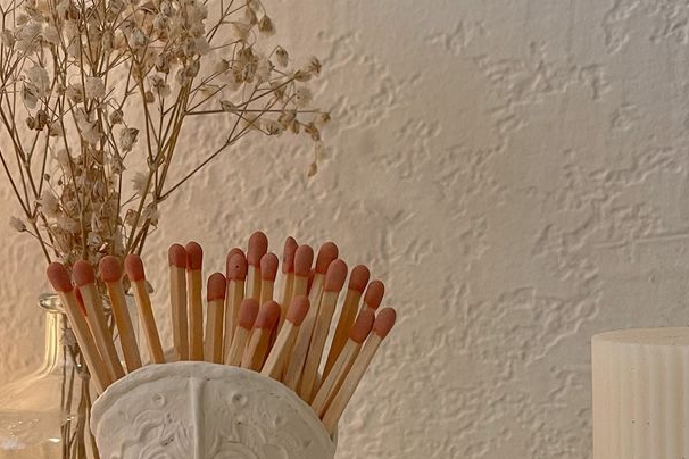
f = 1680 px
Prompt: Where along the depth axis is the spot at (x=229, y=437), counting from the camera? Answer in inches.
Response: Roughly 12.9 inches

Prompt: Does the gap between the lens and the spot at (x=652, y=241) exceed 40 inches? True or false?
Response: False

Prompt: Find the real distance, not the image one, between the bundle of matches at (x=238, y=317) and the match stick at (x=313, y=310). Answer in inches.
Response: Roughly 0.6 inches

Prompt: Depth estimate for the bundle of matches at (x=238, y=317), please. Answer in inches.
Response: Roughly 13.1 inches

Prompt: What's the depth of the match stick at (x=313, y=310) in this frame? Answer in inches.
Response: Roughly 13.3 inches

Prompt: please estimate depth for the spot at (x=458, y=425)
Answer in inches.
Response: Roughly 16.8 inches

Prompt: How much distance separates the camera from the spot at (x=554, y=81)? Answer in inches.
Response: Roughly 16.0 inches

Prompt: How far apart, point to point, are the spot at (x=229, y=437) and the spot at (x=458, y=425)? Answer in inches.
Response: Roughly 4.4 inches

